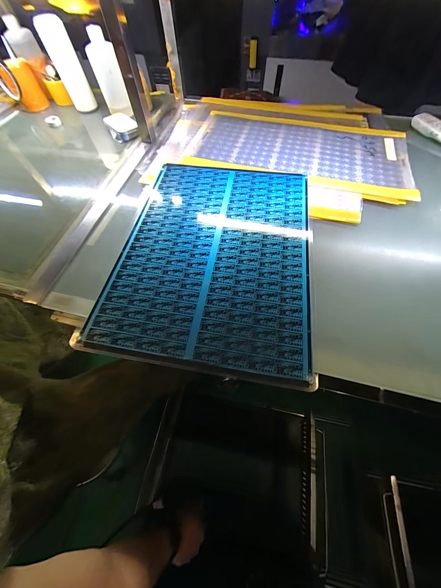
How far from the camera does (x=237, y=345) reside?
0.31m

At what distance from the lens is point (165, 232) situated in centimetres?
41.1

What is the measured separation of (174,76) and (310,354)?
0.77 meters

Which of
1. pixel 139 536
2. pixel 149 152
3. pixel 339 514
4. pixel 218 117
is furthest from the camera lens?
pixel 339 514

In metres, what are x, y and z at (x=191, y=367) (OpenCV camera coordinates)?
(-0.040, 0.102, 0.296)

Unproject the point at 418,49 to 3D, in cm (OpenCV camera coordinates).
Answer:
(82.3, -101.4, 89.2)

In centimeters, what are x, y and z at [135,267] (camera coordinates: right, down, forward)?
(-14.8, -4.7, 37.6)

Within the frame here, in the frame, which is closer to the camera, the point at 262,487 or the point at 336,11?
the point at 262,487

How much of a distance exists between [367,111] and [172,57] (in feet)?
1.82

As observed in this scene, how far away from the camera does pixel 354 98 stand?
74.3 cm

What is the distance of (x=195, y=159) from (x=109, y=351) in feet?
1.50

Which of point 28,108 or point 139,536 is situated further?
point 28,108

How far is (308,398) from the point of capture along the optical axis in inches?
30.14

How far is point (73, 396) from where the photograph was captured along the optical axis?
432 mm

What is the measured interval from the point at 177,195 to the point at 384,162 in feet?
1.62

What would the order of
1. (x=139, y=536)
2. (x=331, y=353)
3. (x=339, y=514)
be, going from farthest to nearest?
(x=339, y=514)
(x=139, y=536)
(x=331, y=353)

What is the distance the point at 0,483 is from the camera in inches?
7.52

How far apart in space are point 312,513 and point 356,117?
112.1 cm

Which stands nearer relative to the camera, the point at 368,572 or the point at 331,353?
the point at 331,353

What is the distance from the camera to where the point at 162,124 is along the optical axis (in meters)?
0.59

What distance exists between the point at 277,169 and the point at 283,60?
985 millimetres

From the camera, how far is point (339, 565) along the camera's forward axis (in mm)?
604

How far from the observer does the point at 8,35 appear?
1.724 feet
